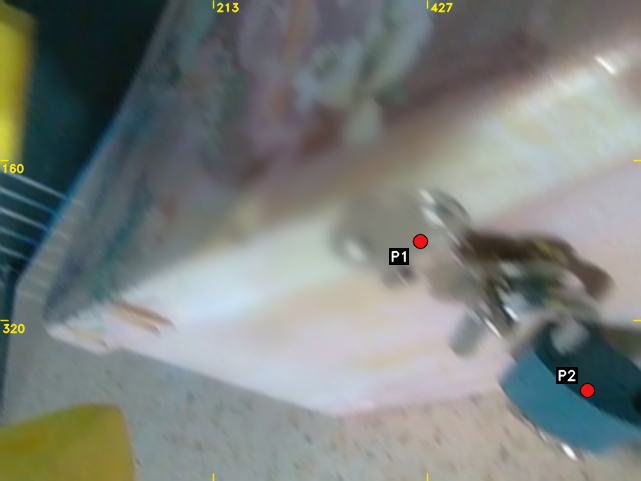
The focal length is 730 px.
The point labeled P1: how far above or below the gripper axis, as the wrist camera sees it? 2.0 cm up
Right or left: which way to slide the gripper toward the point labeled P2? right
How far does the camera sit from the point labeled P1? about 9.9 cm
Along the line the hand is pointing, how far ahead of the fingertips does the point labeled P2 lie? about 2.6 cm
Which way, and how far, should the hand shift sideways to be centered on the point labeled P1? 0.2 cm right
